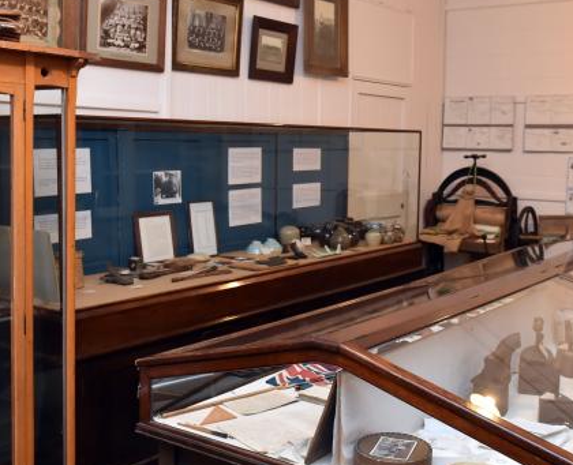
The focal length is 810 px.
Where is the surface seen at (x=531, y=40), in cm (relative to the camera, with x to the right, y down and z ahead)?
(228, -179, 752)

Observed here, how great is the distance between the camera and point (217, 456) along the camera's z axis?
82.7 inches

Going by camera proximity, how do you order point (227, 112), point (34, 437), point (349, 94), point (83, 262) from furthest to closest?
point (349, 94), point (227, 112), point (83, 262), point (34, 437)

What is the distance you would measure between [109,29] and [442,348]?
2.87 m

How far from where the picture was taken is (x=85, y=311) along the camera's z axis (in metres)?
3.43

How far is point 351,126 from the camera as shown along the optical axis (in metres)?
6.53

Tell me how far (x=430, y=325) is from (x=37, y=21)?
2.68 meters

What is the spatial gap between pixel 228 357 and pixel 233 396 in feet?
1.11

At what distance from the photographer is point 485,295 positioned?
8.63ft

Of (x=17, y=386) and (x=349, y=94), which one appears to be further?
(x=349, y=94)

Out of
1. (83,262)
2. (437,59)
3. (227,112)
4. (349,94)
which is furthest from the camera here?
(437,59)

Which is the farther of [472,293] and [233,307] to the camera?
[233,307]

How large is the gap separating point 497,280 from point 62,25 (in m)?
2.51

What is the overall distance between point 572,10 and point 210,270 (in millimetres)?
4701

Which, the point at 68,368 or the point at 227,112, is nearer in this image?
the point at 68,368

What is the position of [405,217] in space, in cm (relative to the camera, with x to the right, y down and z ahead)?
(93, -12, 632)

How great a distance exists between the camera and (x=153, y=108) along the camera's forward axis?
4.71 meters

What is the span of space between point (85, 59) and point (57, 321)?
2.98 feet

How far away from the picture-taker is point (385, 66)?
6.98m

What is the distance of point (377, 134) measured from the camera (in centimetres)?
598

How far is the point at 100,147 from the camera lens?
4037mm

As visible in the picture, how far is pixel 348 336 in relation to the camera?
1939mm

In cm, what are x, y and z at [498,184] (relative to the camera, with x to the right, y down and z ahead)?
(200, -45, 763)
